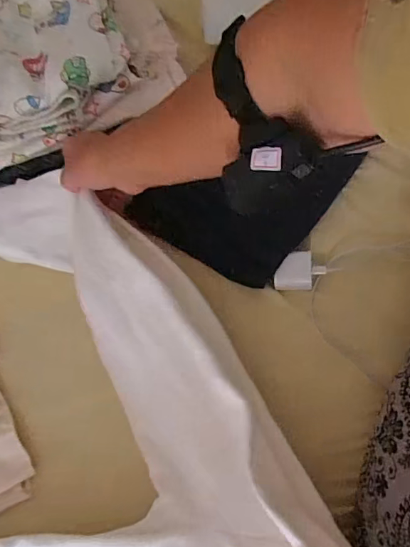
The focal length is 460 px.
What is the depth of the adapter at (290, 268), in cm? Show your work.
Edge pixels: (293, 252), (293, 290)
Physical size ≈ 4.5 cm
Size in the image = 290 - 252 = 38 px
Distance = focal length × physical size / size in the image = 460 × 4.5 / 38 = 54.5 cm
